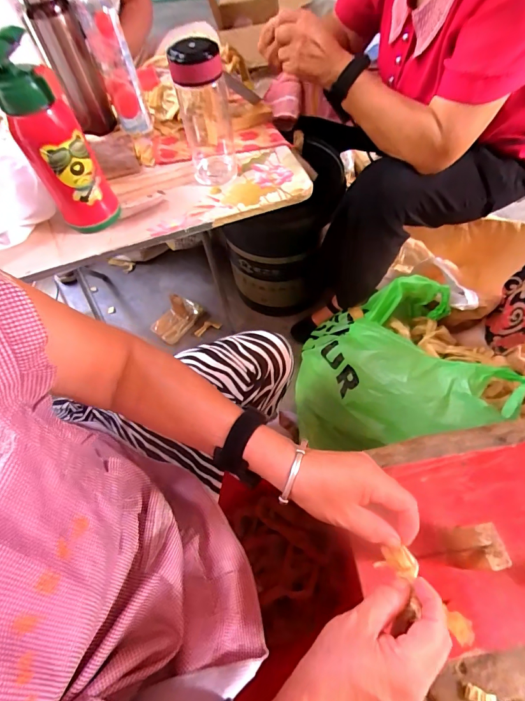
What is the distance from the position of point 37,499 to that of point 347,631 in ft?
0.816

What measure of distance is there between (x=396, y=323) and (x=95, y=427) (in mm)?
646

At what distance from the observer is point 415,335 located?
80.2 cm

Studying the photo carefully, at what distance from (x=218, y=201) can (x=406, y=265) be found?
63.2 centimetres

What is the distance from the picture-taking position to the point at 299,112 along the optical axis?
0.891 metres

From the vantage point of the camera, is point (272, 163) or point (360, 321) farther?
point (360, 321)

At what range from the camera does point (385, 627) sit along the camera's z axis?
0.260 meters

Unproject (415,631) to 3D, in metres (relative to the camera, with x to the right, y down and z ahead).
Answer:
(0.114, 0.208, 0.260)

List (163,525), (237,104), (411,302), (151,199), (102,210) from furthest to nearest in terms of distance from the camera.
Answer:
1. (411,302)
2. (237,104)
3. (151,199)
4. (102,210)
5. (163,525)

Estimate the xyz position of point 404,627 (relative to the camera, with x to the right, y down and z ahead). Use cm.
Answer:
(10.6, 20.6, 26.1)

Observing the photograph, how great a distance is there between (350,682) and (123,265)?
1213 millimetres

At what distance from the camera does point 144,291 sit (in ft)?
3.786

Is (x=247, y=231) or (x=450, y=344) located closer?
(x=450, y=344)

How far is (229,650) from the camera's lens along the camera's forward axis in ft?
1.191

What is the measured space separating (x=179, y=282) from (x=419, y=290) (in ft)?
2.500

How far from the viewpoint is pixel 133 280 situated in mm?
1163

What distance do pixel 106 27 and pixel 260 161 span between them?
0.324 meters

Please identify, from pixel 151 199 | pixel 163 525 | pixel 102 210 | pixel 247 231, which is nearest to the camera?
pixel 163 525

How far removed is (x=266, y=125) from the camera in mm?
688

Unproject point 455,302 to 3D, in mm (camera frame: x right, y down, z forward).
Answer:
(421, -104, 765)

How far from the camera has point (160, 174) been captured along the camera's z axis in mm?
638

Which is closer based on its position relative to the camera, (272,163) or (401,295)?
(272,163)

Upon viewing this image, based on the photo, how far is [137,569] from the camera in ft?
1.180
